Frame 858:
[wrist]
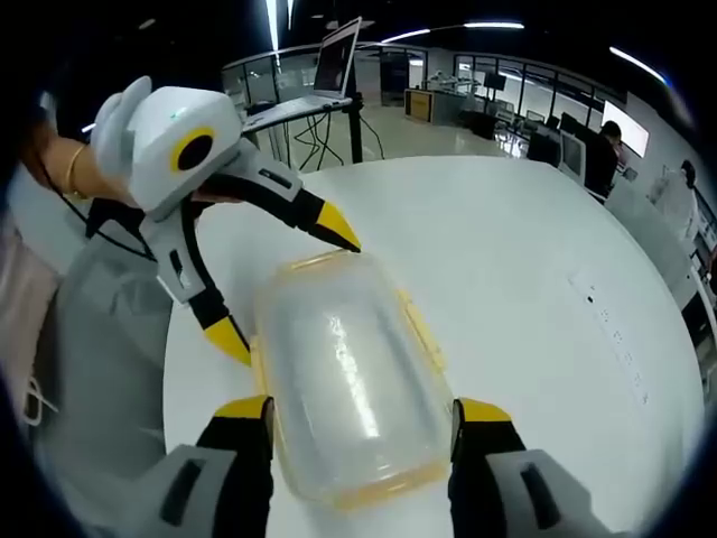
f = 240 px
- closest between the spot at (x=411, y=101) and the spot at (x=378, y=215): The spot at (x=378, y=215)
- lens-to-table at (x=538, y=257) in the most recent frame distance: 29.1 centimeters
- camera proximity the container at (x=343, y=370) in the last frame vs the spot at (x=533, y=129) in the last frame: The container at (x=343, y=370) in the last frame
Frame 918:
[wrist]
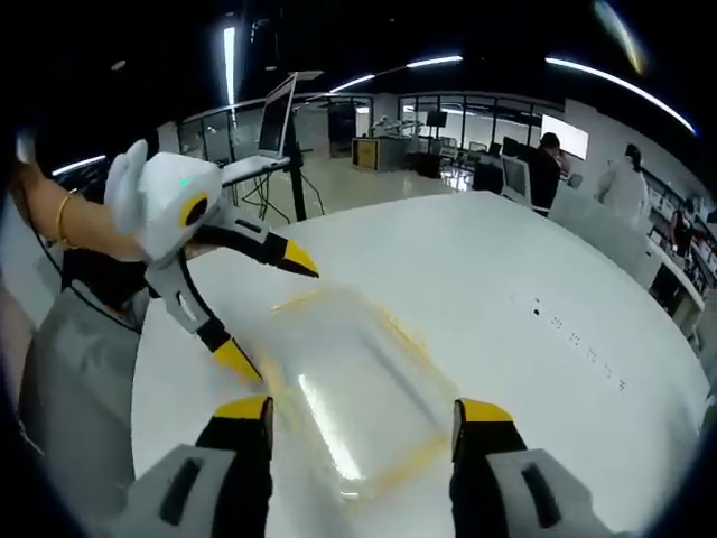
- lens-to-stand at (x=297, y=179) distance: 71.5 centimeters
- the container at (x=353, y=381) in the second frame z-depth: 23.1 centimeters
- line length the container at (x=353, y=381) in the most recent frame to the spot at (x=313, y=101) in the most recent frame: 630.9 centimeters
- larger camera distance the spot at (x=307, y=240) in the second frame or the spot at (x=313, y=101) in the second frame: The spot at (x=313, y=101) in the second frame
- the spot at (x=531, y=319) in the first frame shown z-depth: 22.5 centimeters
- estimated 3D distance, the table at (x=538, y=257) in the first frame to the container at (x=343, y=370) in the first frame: 33.0 centimeters
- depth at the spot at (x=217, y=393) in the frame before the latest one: 18.9 centimeters
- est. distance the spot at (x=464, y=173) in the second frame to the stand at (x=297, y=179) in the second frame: 430.2 centimeters
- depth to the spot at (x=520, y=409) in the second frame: 18.4 centimeters
